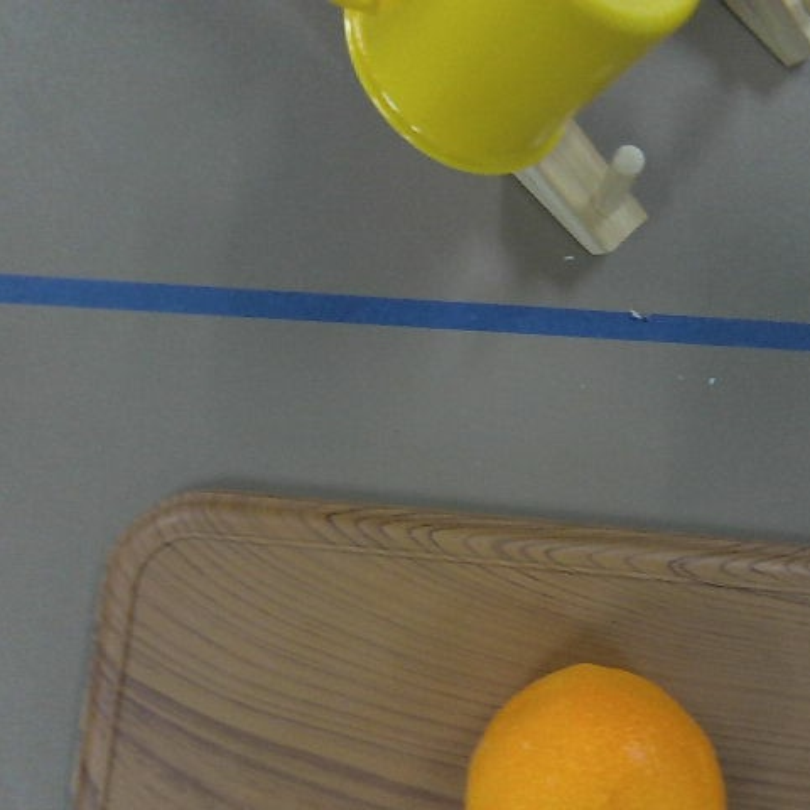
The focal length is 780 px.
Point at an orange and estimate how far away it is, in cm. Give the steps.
Pixel: (591, 738)
Edges: (483, 736), (706, 736)
Size in the image = 706 − 483 = 223 px
True size ≈ 6.5 cm
Distance = focal length × true size ÷ size in the image = 780 × 6.5 ÷ 223 = 22.7 cm
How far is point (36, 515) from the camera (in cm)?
26.9
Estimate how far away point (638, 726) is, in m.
0.218
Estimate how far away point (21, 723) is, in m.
0.265
